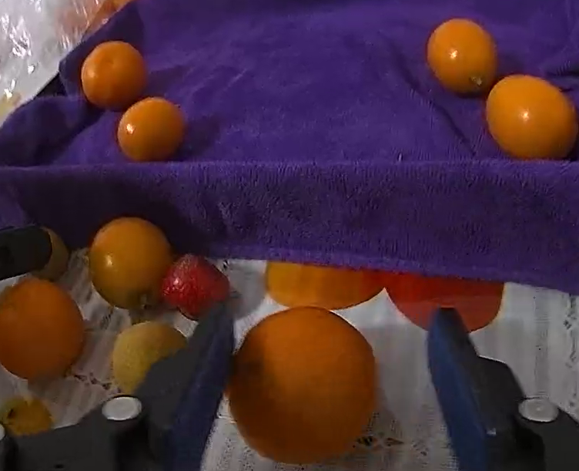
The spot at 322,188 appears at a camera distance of 0.143 meters.
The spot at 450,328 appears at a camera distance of 0.100 meters.
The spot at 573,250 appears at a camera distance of 0.119 meters.
